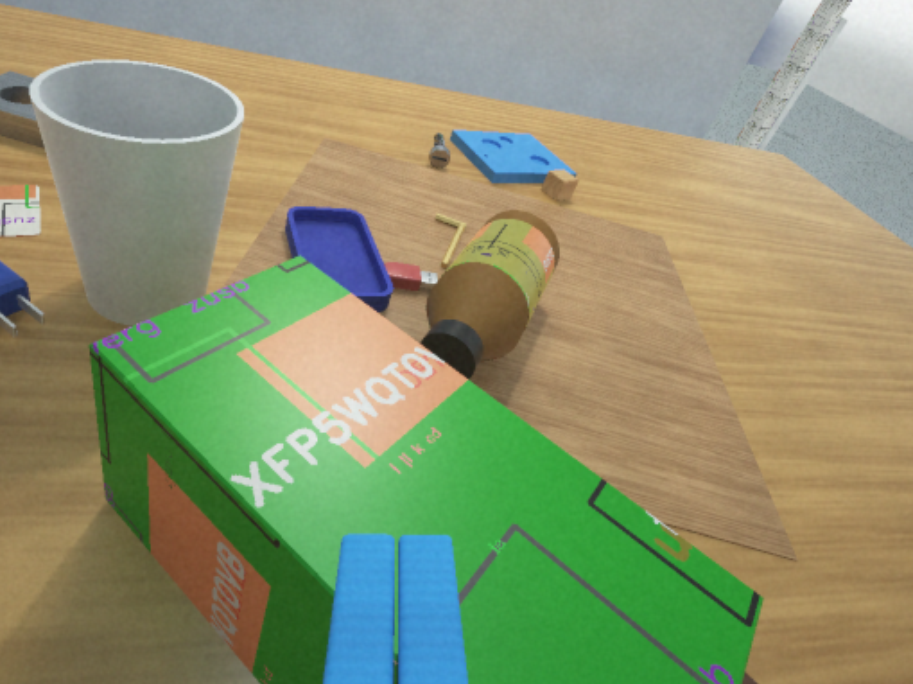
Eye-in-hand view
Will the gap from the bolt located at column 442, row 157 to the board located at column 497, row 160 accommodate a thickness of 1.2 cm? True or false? true
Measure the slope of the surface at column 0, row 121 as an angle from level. 89 degrees
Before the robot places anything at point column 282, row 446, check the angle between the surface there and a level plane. 0 degrees
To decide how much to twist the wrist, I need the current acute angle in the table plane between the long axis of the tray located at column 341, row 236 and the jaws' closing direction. 73 degrees
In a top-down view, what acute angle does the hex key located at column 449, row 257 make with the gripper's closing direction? 73 degrees
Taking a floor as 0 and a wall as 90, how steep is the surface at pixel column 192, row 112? 83 degrees
